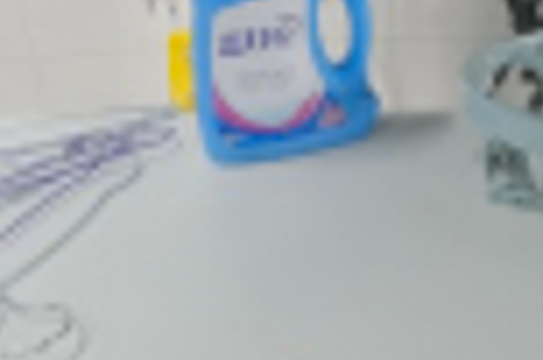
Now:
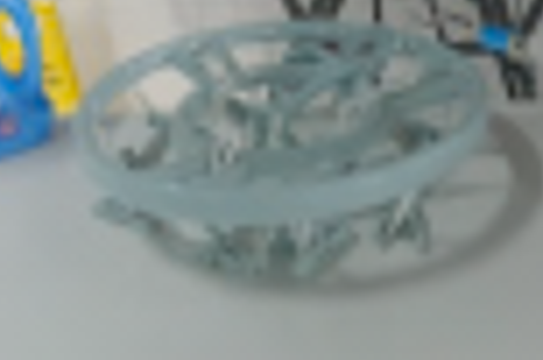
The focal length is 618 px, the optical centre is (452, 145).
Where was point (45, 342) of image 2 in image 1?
[503, 318]
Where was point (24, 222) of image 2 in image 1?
[396, 206]
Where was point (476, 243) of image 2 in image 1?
out of view
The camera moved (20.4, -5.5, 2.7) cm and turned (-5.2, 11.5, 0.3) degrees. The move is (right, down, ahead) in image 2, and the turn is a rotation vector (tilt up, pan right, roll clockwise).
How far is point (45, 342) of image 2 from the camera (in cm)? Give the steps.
Match in image 1: (503, 318)
Lens distortion: too large to triangulate
Depth ≈ 29.3 cm
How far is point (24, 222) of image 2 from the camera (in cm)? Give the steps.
Match in image 1: (396, 206)
Lens distortion: too large to triangulate
Depth ≈ 38.6 cm
